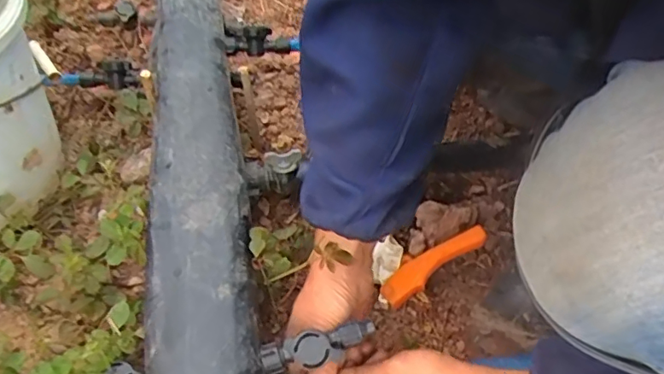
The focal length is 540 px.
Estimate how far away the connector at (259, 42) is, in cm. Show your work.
Edges: (225, 46), (297, 48)
True span ≈ 9.7 cm
Span in pixels = √((297 - 225)² + (48 - 46)²) = 72 px
Distance from the camera = focal length × true span / span in pixels = 540 × 9.7 / 72 = 72.8 cm
